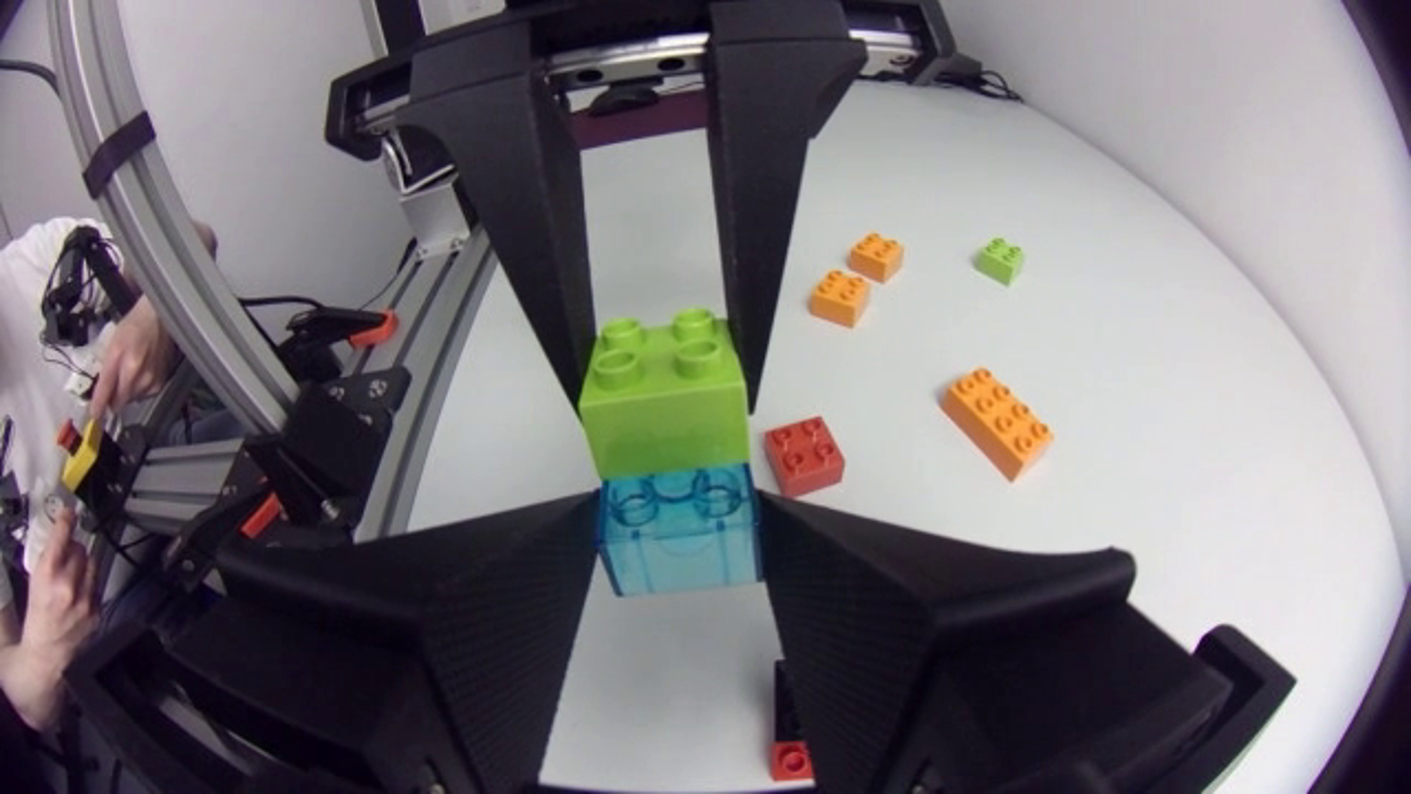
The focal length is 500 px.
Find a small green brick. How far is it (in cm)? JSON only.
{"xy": [664, 411], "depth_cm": 9.4}
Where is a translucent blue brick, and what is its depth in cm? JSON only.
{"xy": [677, 517], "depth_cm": 9.4}
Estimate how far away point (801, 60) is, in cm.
8.1
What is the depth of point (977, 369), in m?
0.257
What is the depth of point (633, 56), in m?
0.099
